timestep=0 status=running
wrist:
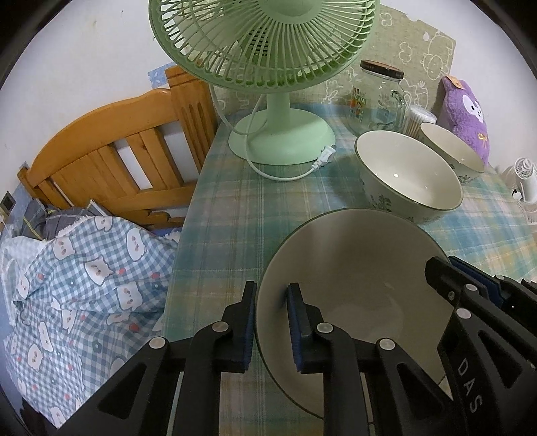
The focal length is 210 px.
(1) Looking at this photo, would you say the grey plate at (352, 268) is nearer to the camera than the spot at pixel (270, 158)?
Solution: Yep
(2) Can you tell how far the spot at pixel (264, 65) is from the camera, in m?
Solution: 0.135 meters.
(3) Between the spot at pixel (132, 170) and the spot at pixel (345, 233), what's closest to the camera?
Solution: The nearer one is the spot at pixel (345, 233).
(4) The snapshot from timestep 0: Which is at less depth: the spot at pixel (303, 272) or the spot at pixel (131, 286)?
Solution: It looks like the spot at pixel (303, 272) is nearer.
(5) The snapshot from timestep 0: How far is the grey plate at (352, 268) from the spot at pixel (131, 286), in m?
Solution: About 0.487 meters, straight-line.
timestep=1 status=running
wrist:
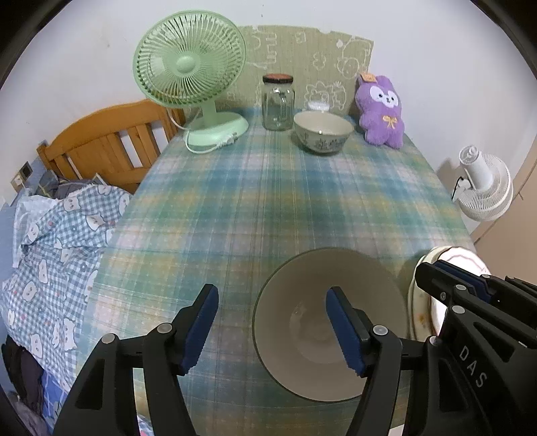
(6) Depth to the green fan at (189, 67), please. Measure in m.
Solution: It's about 0.248 meters away.
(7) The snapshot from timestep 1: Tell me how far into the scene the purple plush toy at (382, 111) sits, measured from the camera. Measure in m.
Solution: Close to 0.399 meters.
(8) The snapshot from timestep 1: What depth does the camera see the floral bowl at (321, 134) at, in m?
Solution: That's 0.339 meters.
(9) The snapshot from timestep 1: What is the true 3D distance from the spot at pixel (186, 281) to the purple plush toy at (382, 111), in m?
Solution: roughly 0.564 meters
